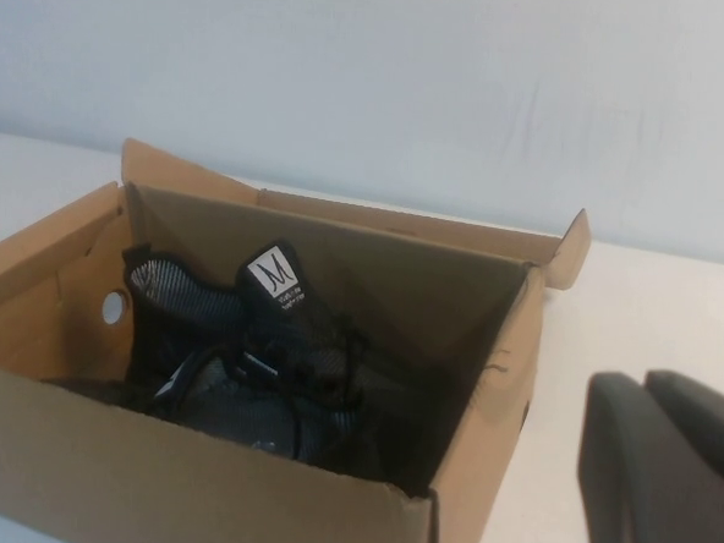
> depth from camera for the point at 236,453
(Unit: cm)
approx. 30.3cm
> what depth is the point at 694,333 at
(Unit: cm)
approx. 60.2cm
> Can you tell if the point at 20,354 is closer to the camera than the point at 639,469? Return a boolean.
false
